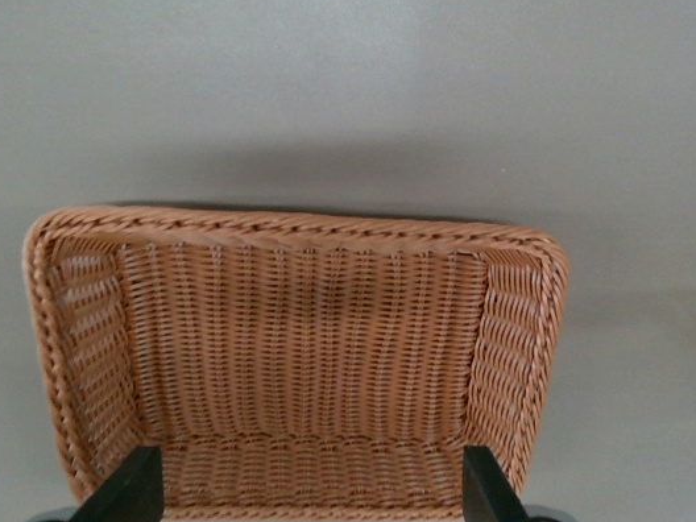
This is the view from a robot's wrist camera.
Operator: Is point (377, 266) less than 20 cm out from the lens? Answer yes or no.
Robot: No.
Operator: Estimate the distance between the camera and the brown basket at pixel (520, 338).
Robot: Roughly 36.8 cm.
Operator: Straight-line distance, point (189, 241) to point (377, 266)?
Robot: Roughly 13.7 cm.
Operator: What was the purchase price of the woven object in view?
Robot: The purchase price cannot be determined from the photo.
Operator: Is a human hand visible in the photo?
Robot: No, there is no human hand visible in the photo.
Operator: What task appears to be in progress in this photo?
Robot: Possibly positioning over a container
